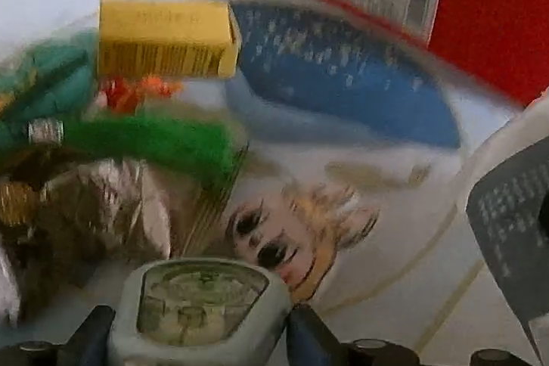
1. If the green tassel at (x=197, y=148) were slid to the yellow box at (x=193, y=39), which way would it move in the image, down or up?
up
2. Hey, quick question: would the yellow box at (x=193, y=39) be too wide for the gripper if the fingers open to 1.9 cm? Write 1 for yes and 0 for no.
1
